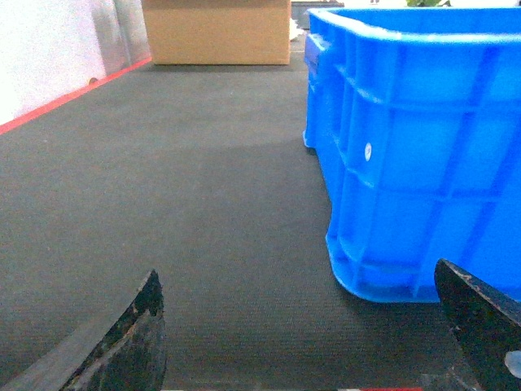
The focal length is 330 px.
Measured against the claw, the big blue crate lies right.
Looking down the gripper's axis, the fingertips are behind the big blue crate by 85 mm.
Seen from the hand camera, aiming at the big blue crate calls for a shift up.
